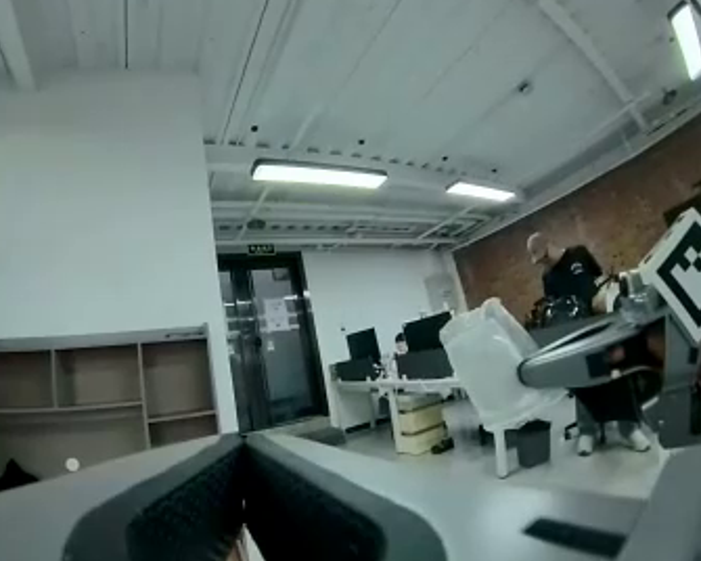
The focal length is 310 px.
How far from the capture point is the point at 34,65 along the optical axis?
92.7 cm

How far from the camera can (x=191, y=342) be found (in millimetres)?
1135

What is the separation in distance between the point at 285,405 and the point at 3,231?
408.9 centimetres

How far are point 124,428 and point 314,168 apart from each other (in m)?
2.151

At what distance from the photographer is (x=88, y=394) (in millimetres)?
863

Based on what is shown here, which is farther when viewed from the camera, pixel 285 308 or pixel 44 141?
pixel 285 308

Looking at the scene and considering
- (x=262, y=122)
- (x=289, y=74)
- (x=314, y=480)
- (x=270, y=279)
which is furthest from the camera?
(x=270, y=279)

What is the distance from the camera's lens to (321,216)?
4.001m

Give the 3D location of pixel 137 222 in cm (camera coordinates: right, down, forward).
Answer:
(-91.7, -26.2, 115.2)

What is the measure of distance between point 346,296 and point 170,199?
4.063 meters

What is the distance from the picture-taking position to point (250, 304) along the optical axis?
173.20 inches

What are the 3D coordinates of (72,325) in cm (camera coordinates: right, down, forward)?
(-104.6, 18.8, 89.1)

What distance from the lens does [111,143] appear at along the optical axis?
3.865ft

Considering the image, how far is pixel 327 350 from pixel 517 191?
411.6 centimetres

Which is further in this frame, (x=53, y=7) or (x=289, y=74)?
(x=289, y=74)

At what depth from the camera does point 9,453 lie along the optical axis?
612 millimetres

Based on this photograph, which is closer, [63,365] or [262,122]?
[63,365]

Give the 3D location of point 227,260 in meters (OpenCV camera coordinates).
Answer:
(-1.782, -0.295, 4.371)

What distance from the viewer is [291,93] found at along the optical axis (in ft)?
6.986

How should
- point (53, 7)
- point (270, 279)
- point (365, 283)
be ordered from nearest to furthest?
point (53, 7), point (270, 279), point (365, 283)

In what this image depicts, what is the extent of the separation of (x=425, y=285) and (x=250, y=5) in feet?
18.105

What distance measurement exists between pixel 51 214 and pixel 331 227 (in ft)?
13.565

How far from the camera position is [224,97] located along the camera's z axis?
6.341 ft
